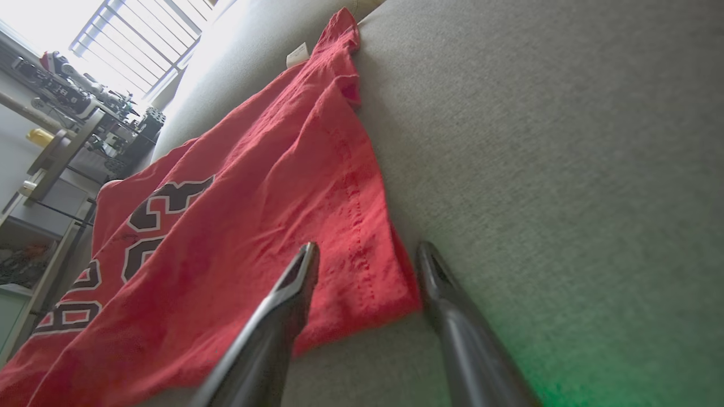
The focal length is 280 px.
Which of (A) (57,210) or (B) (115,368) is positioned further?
(A) (57,210)

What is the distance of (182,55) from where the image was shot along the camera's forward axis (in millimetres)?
2873

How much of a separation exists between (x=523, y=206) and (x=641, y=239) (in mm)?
29

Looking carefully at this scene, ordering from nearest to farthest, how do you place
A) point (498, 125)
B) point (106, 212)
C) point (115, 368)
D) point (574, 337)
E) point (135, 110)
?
1. point (574, 337)
2. point (498, 125)
3. point (115, 368)
4. point (106, 212)
5. point (135, 110)

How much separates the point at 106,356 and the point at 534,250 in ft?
0.69

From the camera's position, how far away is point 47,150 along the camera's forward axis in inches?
80.81

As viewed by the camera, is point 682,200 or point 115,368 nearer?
point 682,200

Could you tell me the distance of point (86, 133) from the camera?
1.76m

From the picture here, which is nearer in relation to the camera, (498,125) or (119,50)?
(498,125)

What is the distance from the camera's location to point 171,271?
0.16 metres

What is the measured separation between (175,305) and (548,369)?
0.17 m

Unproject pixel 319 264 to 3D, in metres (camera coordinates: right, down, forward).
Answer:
(-0.016, 0.022, 0.103)

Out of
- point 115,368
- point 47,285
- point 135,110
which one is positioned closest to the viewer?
point 115,368

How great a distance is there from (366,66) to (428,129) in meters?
0.09

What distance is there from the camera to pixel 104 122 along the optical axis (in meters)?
2.15

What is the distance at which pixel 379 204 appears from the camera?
11.3cm

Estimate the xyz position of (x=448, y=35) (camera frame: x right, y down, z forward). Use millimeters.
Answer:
(49, -96, 159)

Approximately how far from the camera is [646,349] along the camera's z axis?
60mm

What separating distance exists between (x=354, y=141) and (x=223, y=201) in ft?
0.28

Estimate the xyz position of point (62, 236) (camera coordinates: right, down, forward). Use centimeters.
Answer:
(-218.8, 23.5, 195.7)

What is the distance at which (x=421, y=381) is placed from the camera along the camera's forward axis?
0.263 ft

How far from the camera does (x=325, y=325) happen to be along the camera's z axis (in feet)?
0.33

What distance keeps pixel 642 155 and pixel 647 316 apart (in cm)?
4.5
